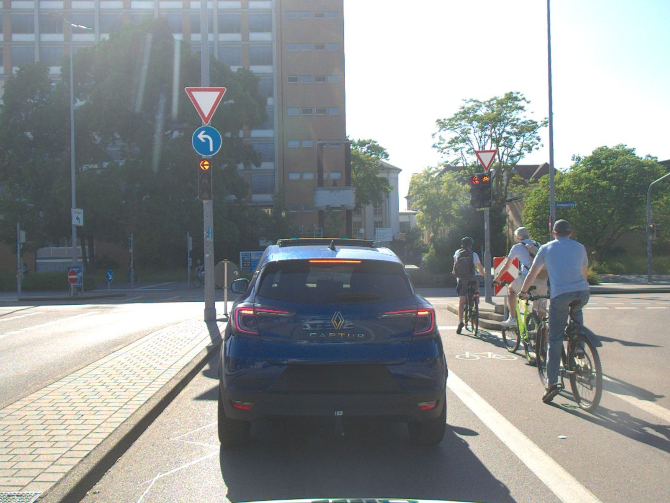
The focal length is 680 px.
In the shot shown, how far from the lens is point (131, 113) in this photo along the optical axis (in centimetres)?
4968

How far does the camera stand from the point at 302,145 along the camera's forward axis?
3137 inches

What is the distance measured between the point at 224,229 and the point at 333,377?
4924cm

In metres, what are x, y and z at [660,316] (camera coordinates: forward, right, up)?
(15.02, 7.20, -1.37)

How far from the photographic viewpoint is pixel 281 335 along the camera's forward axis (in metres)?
4.88

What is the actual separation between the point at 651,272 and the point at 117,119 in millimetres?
36747

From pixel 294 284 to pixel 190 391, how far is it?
2.88m

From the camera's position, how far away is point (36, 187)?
53517mm

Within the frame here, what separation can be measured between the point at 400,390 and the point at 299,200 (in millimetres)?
75110

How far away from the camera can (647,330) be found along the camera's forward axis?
13.0 meters

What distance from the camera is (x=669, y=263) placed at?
45.2 m

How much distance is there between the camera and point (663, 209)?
4627cm

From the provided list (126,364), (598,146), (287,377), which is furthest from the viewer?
(598,146)

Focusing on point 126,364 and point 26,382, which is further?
point 126,364

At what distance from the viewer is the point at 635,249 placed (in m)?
56.4

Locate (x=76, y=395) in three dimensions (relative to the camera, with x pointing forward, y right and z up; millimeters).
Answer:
(6790, -2601, -1376)

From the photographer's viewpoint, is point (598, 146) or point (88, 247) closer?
point (598, 146)

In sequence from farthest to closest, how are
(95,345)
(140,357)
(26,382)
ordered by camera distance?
(95,345)
(140,357)
(26,382)

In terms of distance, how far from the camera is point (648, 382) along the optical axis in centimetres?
807

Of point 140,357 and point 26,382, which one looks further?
point 140,357

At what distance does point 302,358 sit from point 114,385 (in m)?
3.13

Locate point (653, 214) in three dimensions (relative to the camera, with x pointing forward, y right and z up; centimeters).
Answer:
(4598, 2158, 237)

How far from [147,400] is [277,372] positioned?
2.29 metres
